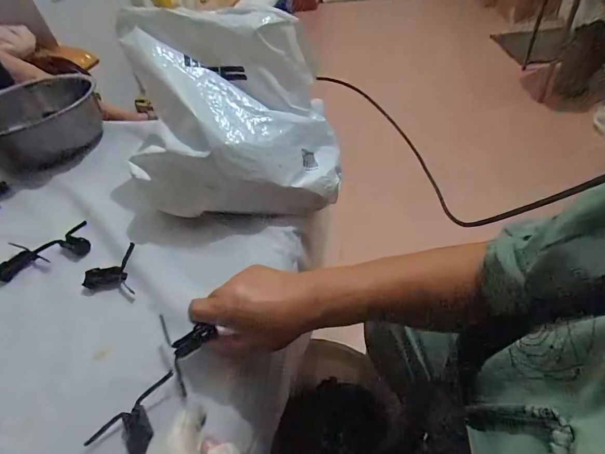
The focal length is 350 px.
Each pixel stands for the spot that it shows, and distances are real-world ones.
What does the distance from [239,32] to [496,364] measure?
1.650ft

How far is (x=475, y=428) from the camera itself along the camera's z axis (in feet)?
0.796

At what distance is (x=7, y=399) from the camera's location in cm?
34.8

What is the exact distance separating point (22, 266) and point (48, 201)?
139 mm

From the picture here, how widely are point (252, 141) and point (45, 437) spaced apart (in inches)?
14.18

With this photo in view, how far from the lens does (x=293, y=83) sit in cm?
55.5

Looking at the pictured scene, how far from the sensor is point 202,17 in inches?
19.36

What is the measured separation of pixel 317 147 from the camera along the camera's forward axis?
0.510 meters

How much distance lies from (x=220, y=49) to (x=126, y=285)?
0.362 meters

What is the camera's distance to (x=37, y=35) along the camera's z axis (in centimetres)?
127.4

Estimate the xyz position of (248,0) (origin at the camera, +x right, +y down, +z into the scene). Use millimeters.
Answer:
(-317, -1360, 2106)

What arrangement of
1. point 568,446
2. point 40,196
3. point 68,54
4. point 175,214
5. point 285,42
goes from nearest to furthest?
point 568,446, point 175,214, point 285,42, point 40,196, point 68,54

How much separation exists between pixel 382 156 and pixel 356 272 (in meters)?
0.610

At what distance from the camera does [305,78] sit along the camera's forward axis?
560mm

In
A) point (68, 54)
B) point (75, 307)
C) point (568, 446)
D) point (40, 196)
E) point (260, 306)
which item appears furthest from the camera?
point (68, 54)

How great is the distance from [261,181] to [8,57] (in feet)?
3.182

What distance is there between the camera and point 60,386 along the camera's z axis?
0.353m

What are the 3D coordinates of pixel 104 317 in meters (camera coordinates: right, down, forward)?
(-0.222, 0.102, 0.404)

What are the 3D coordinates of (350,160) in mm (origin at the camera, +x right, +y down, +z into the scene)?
(124, -170, 884)

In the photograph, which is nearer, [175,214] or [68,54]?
[175,214]

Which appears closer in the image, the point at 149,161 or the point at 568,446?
the point at 568,446

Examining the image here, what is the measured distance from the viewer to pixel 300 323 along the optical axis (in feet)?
1.024

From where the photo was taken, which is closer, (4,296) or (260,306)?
(260,306)
